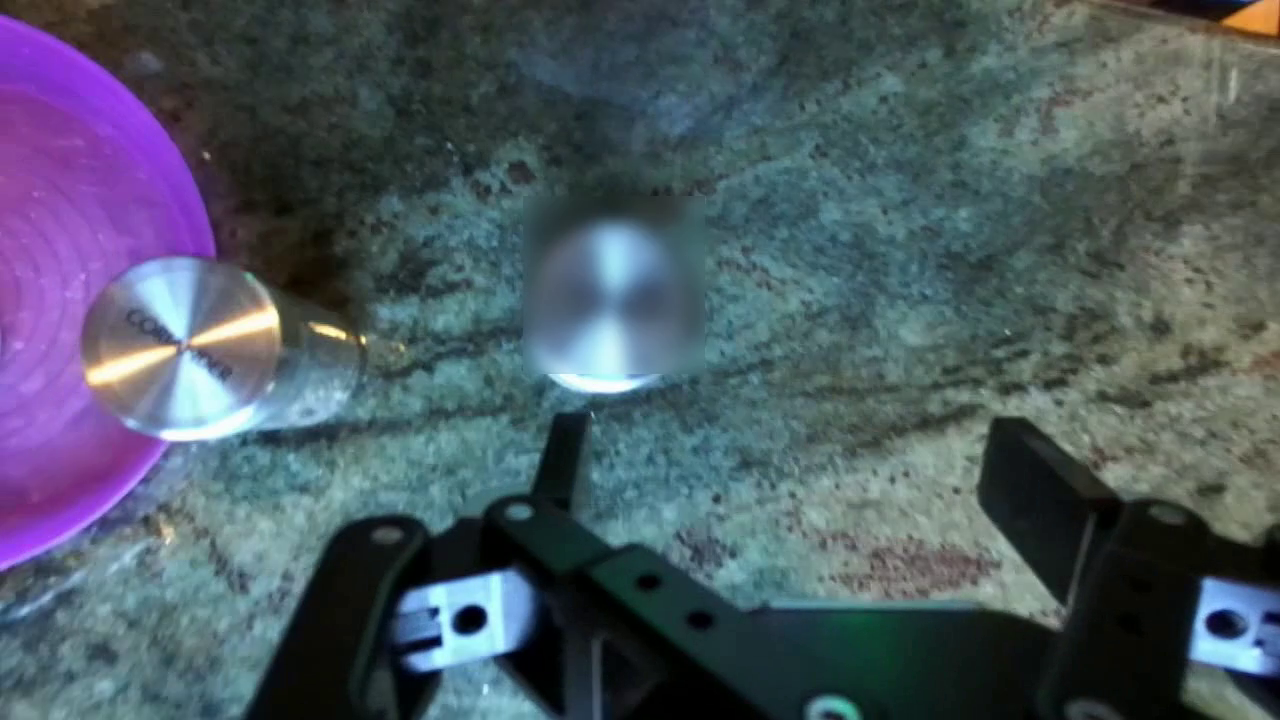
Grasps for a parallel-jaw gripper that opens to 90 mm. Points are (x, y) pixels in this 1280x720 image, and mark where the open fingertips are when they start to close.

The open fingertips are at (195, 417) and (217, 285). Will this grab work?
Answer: No

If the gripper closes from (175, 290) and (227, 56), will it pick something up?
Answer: No

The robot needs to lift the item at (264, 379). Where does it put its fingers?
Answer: [[211, 476], [256, 236]]

